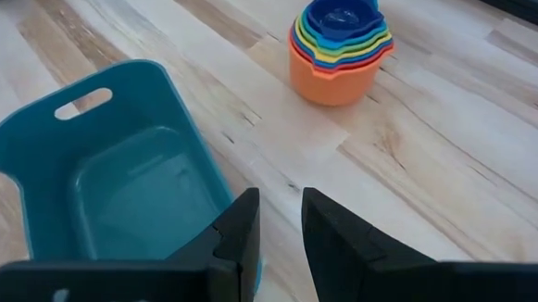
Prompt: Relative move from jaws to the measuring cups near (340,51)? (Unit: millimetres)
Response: 58 mm to the right, 46 mm up, 150 mm forward

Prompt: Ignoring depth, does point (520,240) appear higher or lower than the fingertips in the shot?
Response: lower

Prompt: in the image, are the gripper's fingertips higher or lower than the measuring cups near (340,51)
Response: lower

